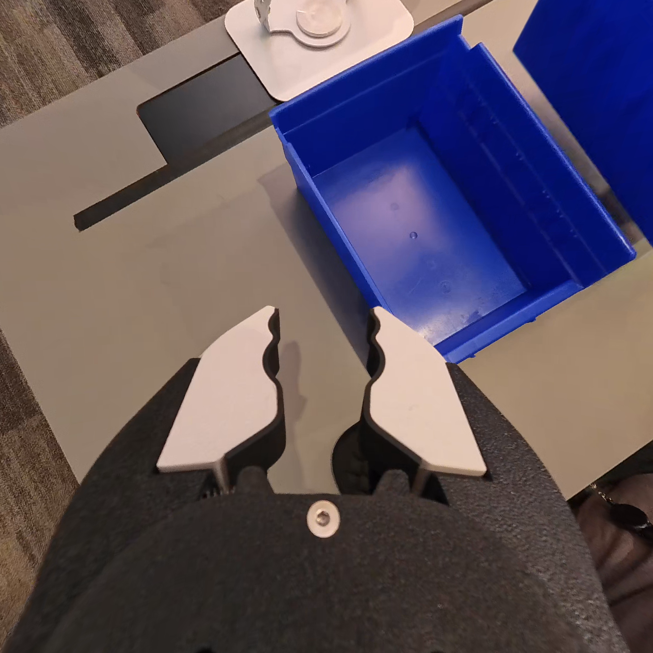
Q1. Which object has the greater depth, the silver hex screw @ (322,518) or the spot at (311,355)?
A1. The spot at (311,355).

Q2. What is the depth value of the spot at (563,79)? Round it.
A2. 11 inches.

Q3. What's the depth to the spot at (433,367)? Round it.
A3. 4 inches.

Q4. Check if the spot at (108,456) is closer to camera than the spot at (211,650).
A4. No.

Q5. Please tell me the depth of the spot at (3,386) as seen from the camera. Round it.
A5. 41 inches.

